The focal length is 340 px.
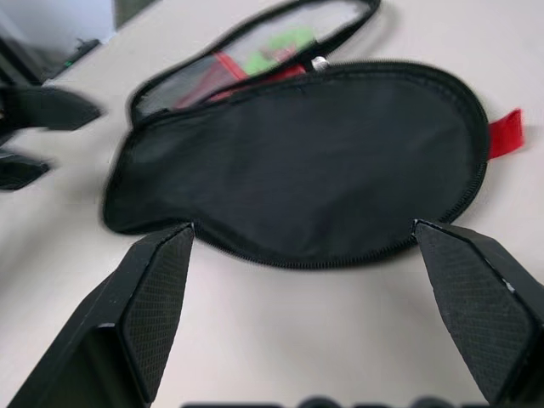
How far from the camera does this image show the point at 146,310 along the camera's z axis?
6.8 centimetres

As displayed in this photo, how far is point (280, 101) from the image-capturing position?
26.0cm

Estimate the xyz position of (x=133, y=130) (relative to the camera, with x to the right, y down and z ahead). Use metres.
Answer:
(-0.126, -0.069, 0.312)

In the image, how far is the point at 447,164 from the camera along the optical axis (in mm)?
177

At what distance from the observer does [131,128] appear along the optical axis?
316mm

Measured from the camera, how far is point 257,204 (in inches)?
8.39

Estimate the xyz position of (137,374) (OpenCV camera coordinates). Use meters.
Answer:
(-0.025, 0.033, 0.064)

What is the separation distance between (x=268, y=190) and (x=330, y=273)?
6.9 cm

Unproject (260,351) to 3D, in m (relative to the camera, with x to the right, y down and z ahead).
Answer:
(-0.004, 0.071, 0.161)

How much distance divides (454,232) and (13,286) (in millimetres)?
322

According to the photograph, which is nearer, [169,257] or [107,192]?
[169,257]

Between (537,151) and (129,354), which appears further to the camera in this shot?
(537,151)

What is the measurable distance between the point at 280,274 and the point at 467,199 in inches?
4.00

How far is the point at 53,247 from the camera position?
28.5cm

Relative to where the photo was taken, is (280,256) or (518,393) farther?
(280,256)

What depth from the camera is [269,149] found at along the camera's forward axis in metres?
0.24

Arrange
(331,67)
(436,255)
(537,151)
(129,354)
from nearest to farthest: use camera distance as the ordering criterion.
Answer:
(129,354), (436,255), (537,151), (331,67)

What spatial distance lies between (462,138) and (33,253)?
33.7 centimetres

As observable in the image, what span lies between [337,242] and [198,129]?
0.525 ft

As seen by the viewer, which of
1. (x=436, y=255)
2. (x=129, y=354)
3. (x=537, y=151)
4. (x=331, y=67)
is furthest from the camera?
(x=331, y=67)

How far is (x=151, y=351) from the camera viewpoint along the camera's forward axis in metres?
0.07

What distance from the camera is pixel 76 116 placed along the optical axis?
22.2 cm

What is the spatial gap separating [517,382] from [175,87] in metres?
0.35
